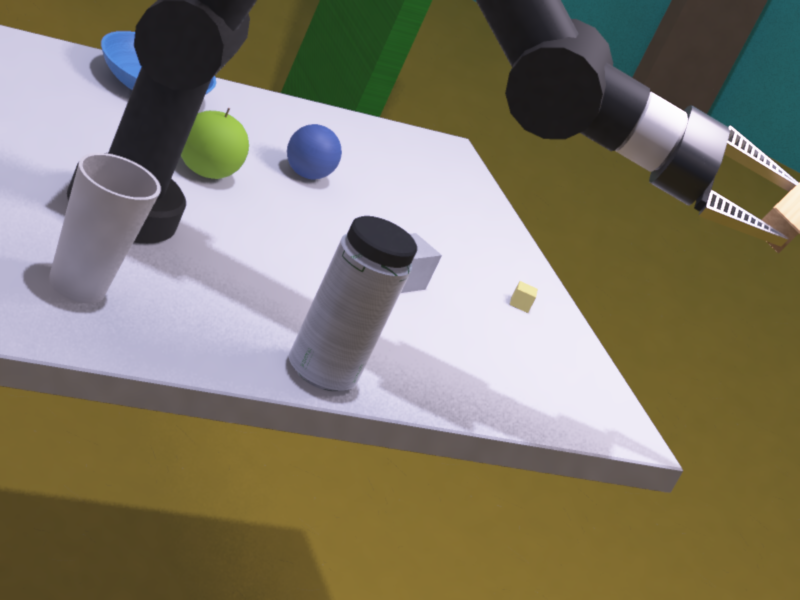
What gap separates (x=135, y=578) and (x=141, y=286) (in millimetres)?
862

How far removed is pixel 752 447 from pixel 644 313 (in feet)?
1.337

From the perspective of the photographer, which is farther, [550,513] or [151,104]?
[550,513]

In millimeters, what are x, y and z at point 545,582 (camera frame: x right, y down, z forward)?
(209, 406, 2926)

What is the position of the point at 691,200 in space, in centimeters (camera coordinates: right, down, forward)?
(24.6, -8.4, 171.8)

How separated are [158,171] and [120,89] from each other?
0.999 feet

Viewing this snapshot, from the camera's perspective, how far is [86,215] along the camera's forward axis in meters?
1.666

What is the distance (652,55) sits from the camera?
4.739m

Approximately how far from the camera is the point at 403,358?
1857mm

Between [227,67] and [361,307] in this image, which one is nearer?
[361,307]

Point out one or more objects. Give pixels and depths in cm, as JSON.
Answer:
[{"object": "jar", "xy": [353, 303], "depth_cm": 170.5}, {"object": "block", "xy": [523, 296], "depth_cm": 203.5}]

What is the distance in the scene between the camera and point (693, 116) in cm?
172.1

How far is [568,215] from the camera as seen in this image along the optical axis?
4.121 m

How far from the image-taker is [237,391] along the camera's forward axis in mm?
1691

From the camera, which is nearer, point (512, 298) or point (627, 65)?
point (512, 298)

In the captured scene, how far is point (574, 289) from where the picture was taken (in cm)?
382.7

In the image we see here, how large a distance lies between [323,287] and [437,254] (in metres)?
0.273

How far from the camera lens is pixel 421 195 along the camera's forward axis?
218.3 cm
